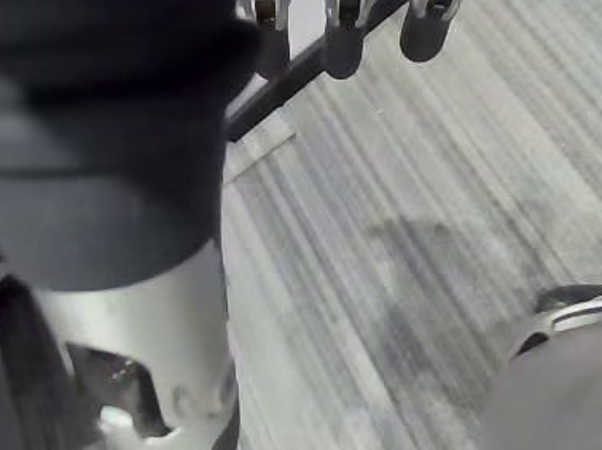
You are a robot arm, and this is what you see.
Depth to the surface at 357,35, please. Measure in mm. 157 millimeters
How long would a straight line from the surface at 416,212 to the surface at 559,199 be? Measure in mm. 153 millimeters
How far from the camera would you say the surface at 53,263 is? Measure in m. 0.06 meters
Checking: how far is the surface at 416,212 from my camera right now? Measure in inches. 24 inches
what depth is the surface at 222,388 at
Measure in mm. 91 millimeters
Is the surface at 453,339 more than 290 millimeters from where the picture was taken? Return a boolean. true
